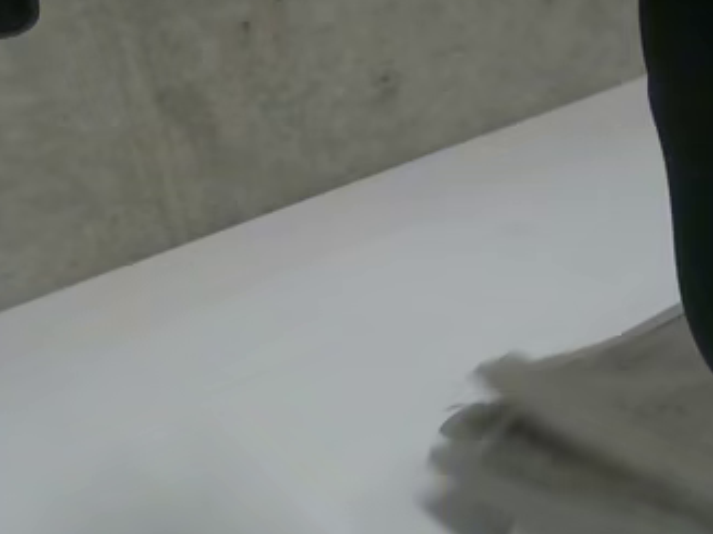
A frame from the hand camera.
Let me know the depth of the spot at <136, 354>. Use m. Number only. 0.48
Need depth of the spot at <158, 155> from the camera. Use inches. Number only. 26
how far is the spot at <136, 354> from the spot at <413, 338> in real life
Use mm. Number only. 164
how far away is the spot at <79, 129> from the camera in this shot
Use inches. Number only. 25
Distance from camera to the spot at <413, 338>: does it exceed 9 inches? Yes
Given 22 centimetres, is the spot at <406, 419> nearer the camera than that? No
